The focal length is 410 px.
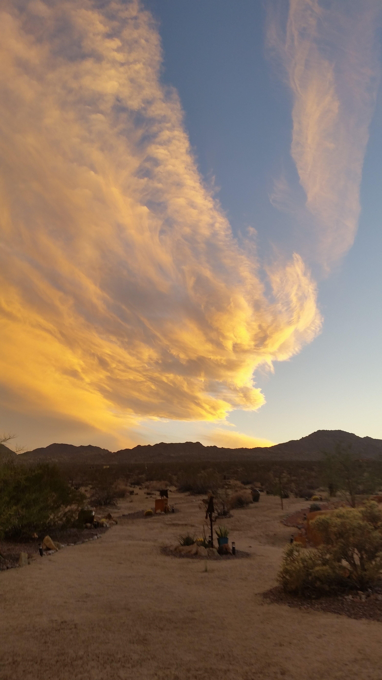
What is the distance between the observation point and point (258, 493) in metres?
28.7

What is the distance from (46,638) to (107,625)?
3.39 ft

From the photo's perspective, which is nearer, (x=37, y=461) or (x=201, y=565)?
(x=201, y=565)

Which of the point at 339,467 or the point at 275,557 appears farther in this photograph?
the point at 339,467

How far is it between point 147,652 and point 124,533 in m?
12.5

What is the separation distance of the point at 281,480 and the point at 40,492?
31.2m

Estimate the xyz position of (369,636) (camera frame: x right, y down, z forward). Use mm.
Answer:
(2717, 4506, 6297)

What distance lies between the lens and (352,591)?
327 inches

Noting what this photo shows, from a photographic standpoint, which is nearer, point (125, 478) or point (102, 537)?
point (102, 537)

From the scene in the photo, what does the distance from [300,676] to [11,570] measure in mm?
7884

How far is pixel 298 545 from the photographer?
12.6 meters

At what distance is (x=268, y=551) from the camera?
1391 centimetres

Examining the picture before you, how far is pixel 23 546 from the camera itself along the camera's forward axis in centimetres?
1349

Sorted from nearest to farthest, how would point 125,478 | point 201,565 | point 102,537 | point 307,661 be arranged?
point 307,661 < point 201,565 < point 102,537 < point 125,478

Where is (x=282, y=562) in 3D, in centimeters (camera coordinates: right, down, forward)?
(238, 574, 1070)

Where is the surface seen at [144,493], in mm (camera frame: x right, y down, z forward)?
(-4090, 13349, 35969)

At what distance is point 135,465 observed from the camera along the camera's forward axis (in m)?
70.8

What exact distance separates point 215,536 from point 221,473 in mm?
37631

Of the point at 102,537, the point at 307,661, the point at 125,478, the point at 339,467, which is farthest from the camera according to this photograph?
the point at 125,478

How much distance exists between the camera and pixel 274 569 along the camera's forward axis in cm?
1123

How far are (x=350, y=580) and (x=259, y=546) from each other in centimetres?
691

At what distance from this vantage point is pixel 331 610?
7.55 m

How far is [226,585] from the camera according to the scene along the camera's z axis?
974 centimetres
